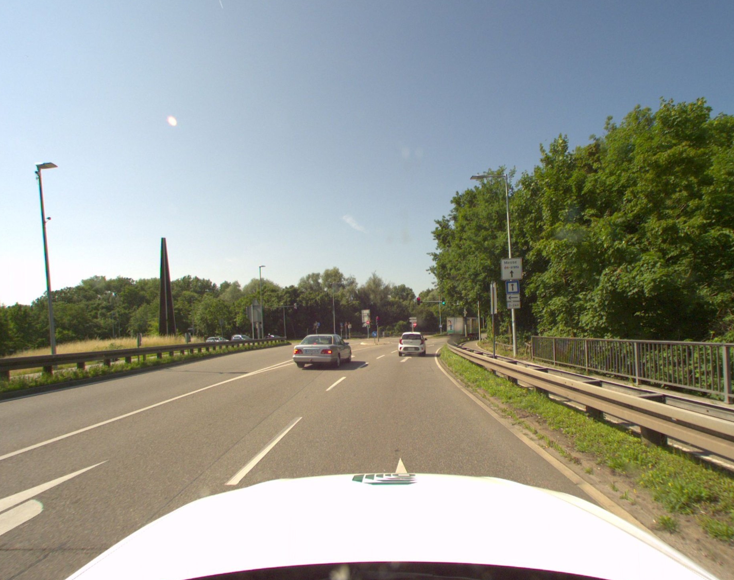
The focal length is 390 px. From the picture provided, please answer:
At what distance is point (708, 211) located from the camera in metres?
9.91

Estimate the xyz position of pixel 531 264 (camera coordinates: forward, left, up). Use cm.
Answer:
(1968, -846, 126)

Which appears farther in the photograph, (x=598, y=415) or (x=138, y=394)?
(x=138, y=394)

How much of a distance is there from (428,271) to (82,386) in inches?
1054

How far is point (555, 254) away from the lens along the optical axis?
1192 cm

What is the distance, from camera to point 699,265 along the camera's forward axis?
1203 centimetres

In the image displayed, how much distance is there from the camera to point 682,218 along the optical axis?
10.4m

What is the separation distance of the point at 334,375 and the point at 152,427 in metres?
7.91

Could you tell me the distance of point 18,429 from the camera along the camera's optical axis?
6.35 metres

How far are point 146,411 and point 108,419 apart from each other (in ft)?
2.49

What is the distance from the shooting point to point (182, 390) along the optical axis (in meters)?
10.6

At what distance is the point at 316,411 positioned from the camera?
738cm

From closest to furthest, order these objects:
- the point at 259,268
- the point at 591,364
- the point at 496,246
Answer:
the point at 591,364 → the point at 496,246 → the point at 259,268

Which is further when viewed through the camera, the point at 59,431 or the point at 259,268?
the point at 259,268

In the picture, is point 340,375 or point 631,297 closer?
point 631,297

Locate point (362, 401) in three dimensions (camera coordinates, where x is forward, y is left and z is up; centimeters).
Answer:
(839, 10, -246)

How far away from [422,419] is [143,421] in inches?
194

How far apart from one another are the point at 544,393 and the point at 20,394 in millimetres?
11805

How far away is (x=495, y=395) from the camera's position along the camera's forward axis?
8.26 m

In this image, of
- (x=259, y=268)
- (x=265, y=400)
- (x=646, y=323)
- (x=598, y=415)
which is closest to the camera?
(x=598, y=415)

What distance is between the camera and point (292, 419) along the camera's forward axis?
668cm

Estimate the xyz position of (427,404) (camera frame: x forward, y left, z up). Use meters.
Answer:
(8.03, -1.30, -2.42)

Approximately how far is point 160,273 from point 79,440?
42.3m
